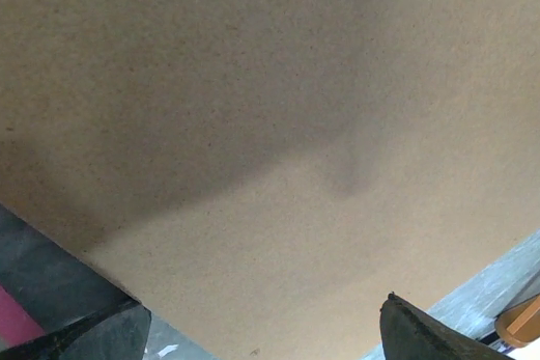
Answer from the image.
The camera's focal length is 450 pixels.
Along the tool axis, the brown backing board seen at x=247, y=143 sits beyond the tool tip by 0.6 inches.
Compared with the fingertips, the brown backing board seen at x=247, y=143 sits off to the side by 0.1 inches to the left.
